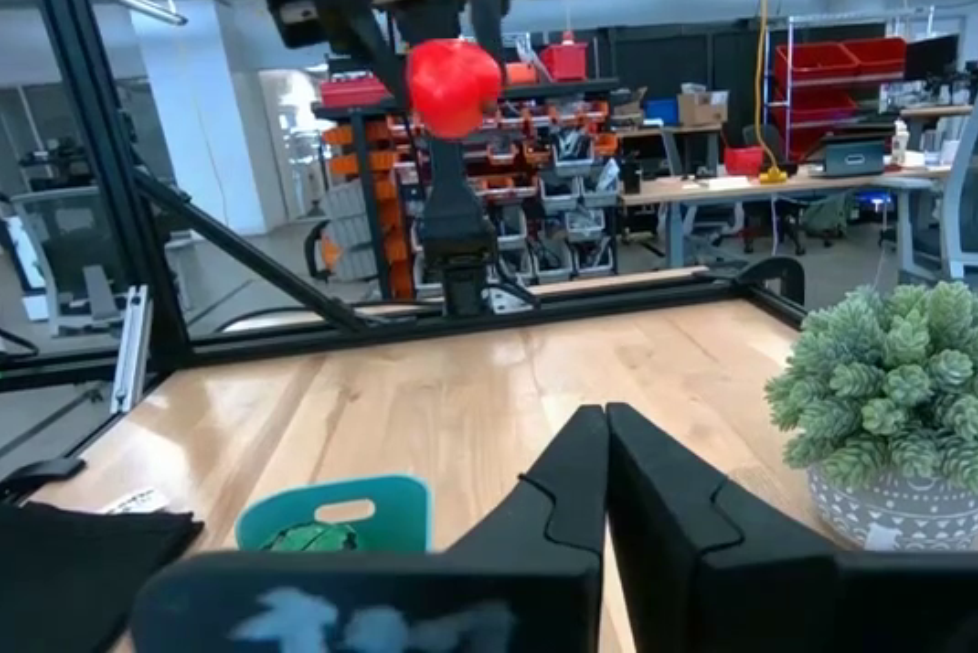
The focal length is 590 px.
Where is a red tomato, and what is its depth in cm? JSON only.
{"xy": [454, 70], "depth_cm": 34.0}
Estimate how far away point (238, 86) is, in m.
4.363
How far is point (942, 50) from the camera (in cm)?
356.7
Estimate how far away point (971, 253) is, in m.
2.011
